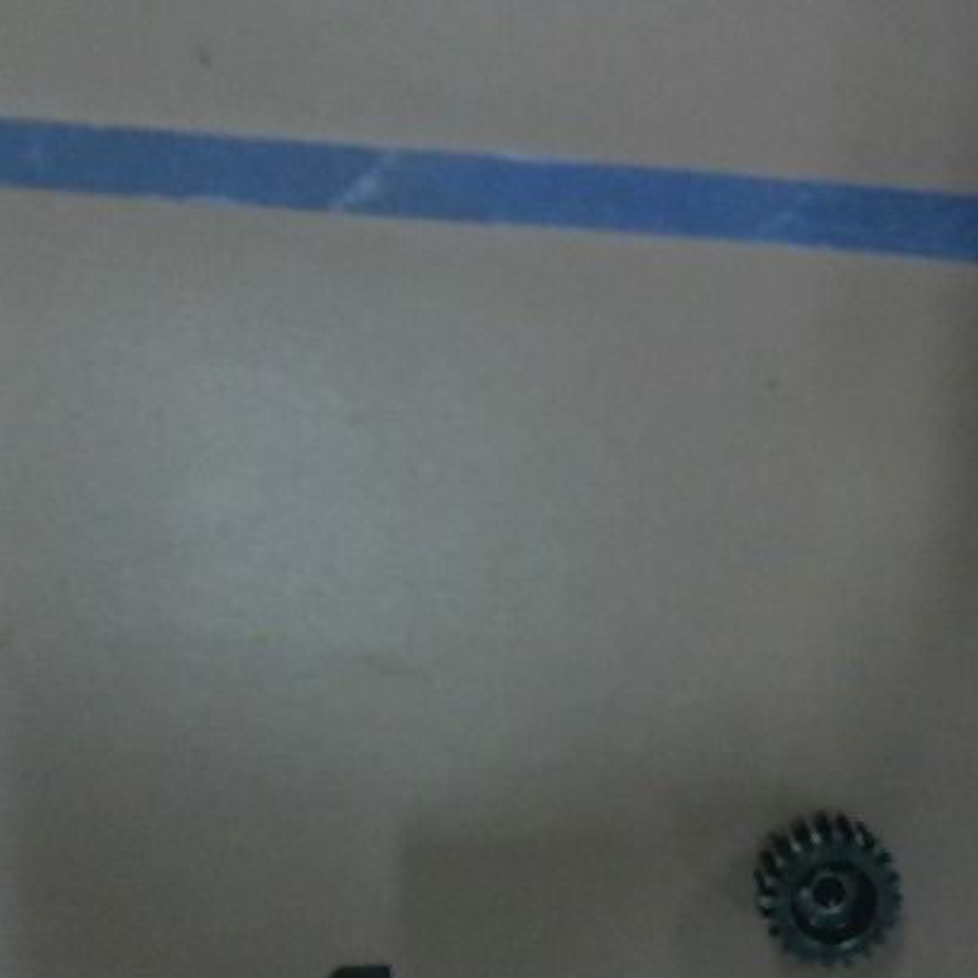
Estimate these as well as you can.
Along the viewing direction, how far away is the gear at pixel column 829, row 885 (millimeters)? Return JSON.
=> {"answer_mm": 174}
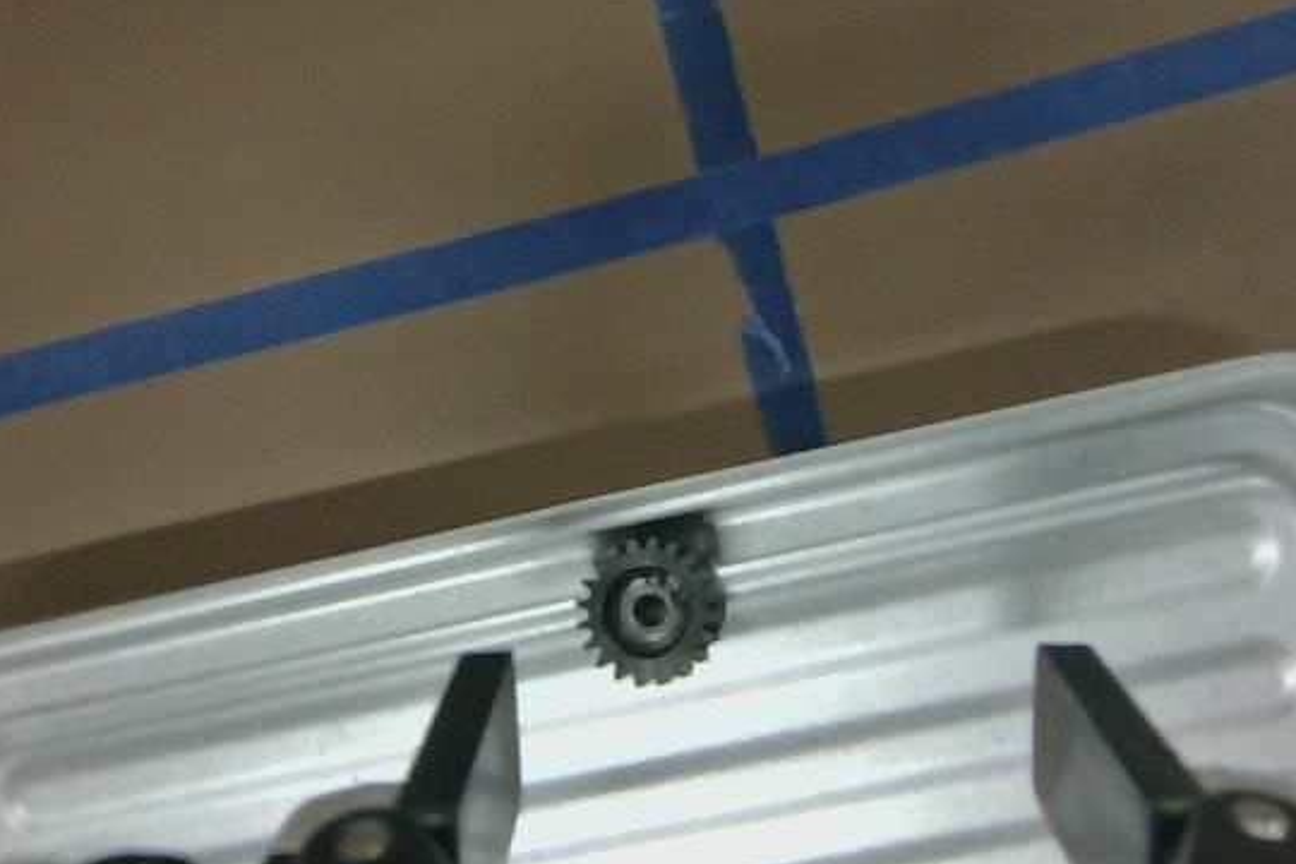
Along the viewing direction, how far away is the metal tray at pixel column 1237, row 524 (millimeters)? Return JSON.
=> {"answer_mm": 171}
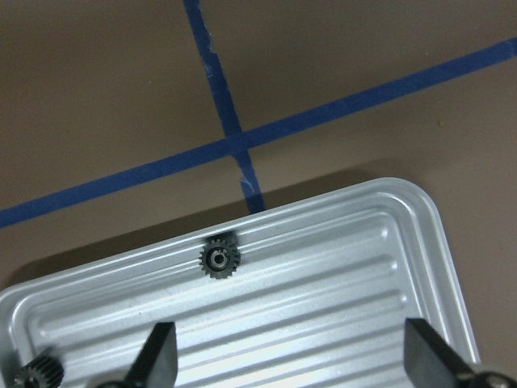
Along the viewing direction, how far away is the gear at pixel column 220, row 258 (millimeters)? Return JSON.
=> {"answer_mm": 209}
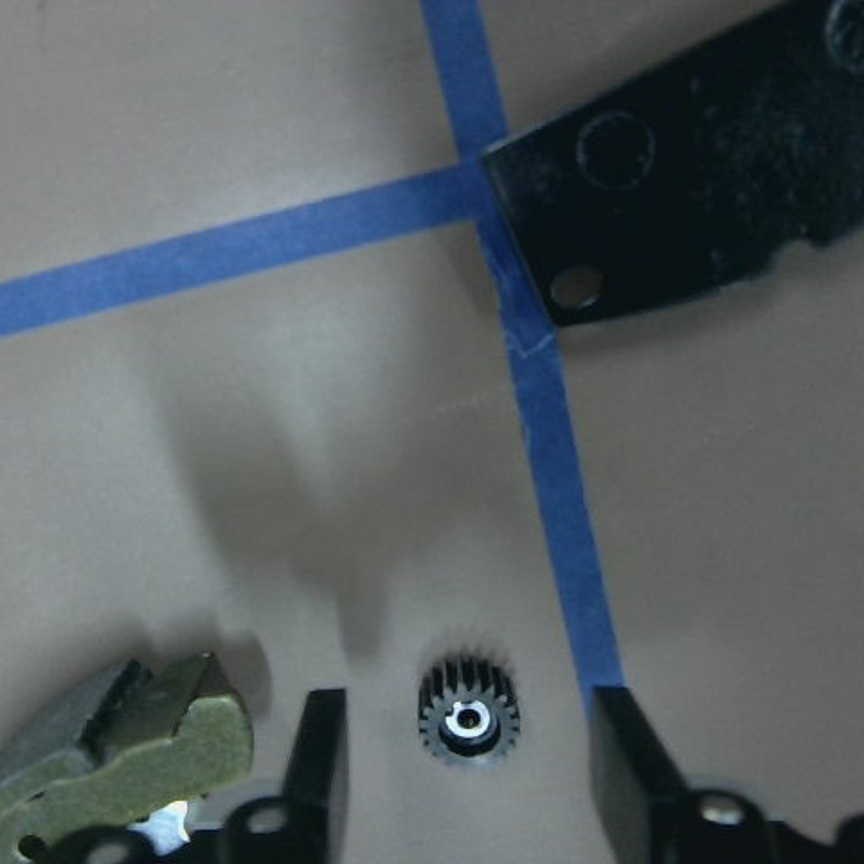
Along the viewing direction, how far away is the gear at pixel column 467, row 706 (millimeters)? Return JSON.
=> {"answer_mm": 177}
